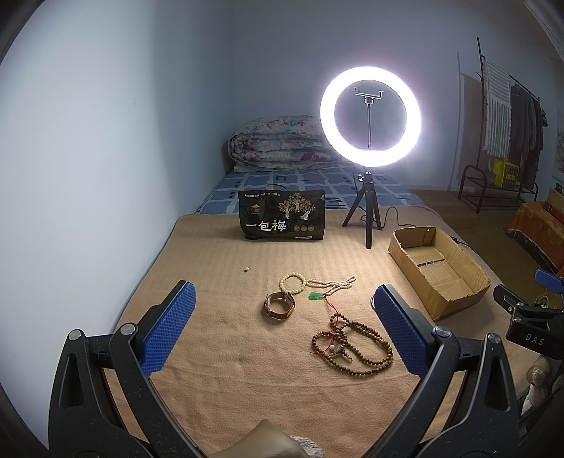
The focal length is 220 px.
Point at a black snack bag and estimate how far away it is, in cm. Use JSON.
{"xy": [267, 212], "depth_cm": 59.3}
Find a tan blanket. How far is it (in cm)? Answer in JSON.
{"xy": [235, 369], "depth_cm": 28.5}
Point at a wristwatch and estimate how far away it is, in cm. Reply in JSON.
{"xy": [286, 296], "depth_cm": 40.9}
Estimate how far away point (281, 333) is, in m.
0.349
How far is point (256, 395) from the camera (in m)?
0.245
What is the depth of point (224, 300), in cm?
41.9
